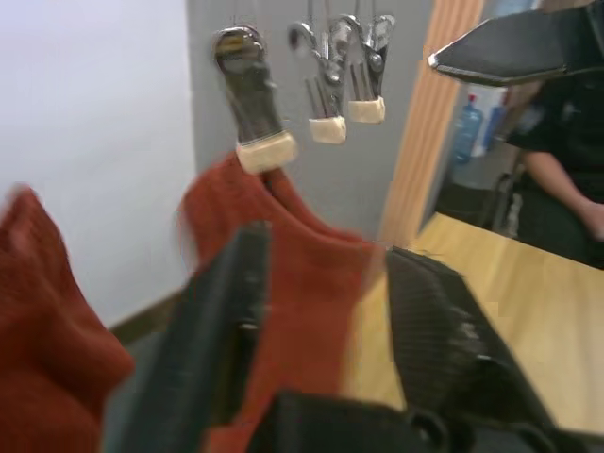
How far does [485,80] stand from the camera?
0.15 meters

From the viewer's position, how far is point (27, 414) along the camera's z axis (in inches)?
3.99

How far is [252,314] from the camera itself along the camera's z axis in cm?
7.0

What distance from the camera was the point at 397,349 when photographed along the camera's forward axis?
0.09 meters

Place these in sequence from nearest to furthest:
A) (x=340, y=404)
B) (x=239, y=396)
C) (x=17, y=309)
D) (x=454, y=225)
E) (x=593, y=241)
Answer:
(x=340, y=404) < (x=239, y=396) < (x=17, y=309) < (x=454, y=225) < (x=593, y=241)

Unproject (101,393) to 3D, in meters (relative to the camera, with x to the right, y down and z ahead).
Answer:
(-0.062, 0.051, 0.112)

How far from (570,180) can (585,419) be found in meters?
0.78

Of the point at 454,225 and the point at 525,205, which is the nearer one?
the point at 454,225

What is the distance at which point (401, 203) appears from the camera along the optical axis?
485 millimetres

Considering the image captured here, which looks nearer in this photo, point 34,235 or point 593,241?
point 34,235

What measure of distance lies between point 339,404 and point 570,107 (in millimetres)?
1029

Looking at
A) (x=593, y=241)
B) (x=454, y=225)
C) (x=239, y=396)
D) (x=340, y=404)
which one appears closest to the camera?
(x=340, y=404)

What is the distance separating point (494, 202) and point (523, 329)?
0.80m

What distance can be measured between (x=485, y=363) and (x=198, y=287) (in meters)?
0.05

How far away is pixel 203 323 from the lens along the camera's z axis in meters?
0.07

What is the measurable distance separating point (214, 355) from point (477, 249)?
0.42 meters

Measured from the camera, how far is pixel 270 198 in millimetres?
141

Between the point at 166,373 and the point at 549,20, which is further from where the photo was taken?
the point at 549,20

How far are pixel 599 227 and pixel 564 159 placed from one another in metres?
0.17

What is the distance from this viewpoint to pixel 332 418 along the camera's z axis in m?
0.05

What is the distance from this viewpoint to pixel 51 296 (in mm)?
106

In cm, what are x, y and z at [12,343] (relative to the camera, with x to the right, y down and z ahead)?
(-7.9, 3.2, 9.9)

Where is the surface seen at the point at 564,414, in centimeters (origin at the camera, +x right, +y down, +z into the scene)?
(18.0, 12.9, 24.9)
